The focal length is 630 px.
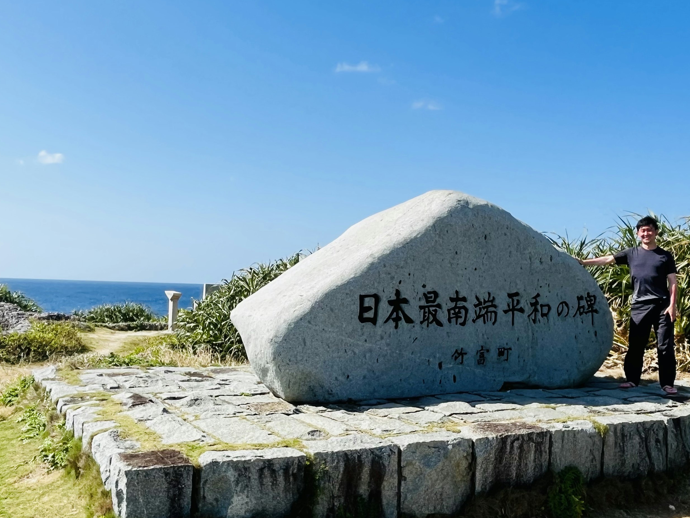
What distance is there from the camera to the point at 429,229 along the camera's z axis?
5.29 meters

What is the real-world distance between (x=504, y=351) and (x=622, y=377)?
2088 millimetres

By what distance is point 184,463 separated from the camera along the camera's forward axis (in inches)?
122

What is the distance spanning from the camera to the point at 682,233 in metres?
8.15

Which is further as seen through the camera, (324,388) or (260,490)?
(324,388)

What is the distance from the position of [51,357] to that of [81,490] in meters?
6.52

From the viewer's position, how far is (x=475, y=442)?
3.69 metres

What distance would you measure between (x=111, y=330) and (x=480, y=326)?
11.5 m

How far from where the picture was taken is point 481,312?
5.52 meters

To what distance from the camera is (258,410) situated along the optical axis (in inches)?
180

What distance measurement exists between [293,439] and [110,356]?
19.6 ft

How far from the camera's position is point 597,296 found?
612cm

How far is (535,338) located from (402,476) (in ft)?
8.92

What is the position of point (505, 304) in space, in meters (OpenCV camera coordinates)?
(1.45, 0.41, 5.62)

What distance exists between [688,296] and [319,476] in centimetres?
594

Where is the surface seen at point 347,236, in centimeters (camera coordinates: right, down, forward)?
(3, -23, 622)

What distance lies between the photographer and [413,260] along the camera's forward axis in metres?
5.22

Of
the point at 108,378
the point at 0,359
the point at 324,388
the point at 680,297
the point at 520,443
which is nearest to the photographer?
the point at 520,443

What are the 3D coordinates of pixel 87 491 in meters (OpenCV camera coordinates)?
(-1.51, 1.36, 3.67)

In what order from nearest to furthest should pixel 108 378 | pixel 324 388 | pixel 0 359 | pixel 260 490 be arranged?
pixel 260 490, pixel 324 388, pixel 108 378, pixel 0 359

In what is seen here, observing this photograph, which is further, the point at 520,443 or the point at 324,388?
the point at 324,388

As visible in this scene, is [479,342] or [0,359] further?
[0,359]

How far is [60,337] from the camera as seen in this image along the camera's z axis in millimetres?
10384
